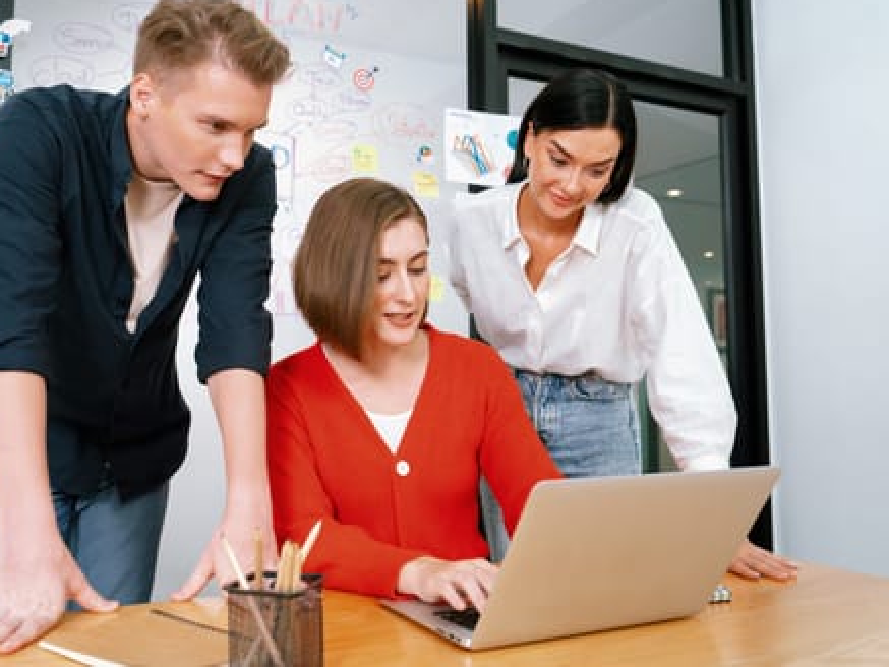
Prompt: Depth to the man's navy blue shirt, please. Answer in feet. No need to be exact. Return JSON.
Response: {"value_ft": 6}

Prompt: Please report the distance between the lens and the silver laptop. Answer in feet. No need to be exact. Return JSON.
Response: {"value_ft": 5}

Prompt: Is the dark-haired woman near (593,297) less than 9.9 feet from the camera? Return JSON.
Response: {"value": true}

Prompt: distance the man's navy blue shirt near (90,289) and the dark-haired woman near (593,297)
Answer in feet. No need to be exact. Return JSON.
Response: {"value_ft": 3}

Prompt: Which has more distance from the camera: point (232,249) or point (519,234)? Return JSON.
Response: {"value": "point (519,234)"}

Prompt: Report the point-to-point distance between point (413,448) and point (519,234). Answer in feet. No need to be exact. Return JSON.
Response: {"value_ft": 2}

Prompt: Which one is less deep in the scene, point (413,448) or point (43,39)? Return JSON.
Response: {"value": "point (413,448)"}

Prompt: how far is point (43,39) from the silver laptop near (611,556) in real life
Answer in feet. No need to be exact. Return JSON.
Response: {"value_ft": 6}

